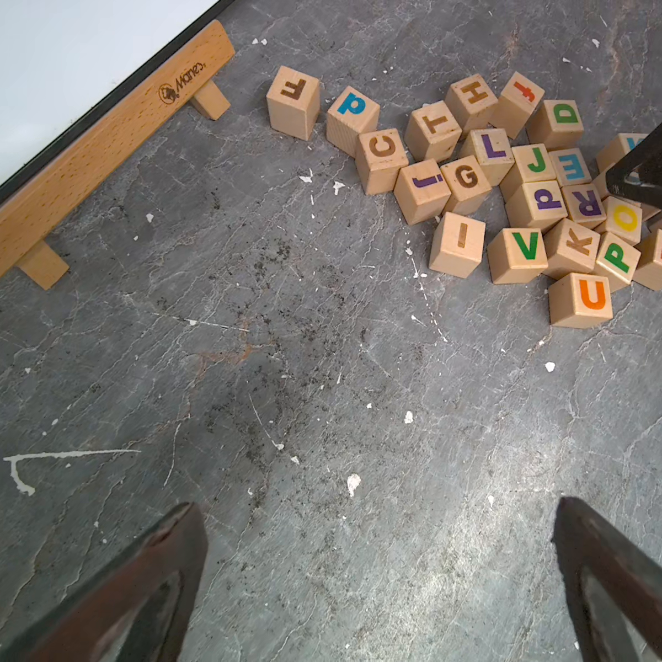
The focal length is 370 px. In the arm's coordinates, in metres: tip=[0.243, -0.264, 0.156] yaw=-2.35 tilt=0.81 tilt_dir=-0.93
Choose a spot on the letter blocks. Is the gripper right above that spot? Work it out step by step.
Letter blocks: pixel (535, 163)
Going straight down, the gripper lands at: (344, 483)
Offset right in the image ≈ 0.139 m
Offset up in the image ≈ 0.213 m
Image right, in the arm's axes = (cos(yaw), sin(yaw)) = (cos(-2.35), sin(-2.35)) = (-0.703, -0.711)
Image up, in the arm's axes = (-sin(yaw), cos(yaw)) = (0.711, -0.703)
Move = offset right × image right + offset up × image up = 0.139 × (-0.703, -0.711) + 0.213 × (0.711, -0.703) = (0.054, -0.249) m
Goal = tip + move = (0.243, -0.264) + (0.054, -0.249) = (0.297, -0.513) m
Length of the move = √(0.054² + (-0.249)²) = 0.255 m
Lined up (within 0.02 m)? 0.255 ≥ 0.02, so no
